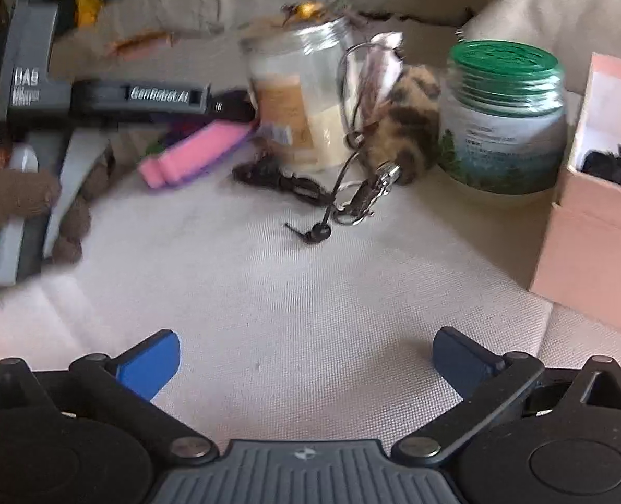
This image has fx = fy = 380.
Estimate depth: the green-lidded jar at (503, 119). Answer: 17.1 cm
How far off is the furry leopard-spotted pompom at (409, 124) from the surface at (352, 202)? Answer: 7.3 cm
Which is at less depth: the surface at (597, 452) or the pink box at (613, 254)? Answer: The surface at (597, 452)
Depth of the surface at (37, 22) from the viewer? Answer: 15.5 cm
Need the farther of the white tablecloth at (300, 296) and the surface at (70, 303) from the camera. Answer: The surface at (70, 303)
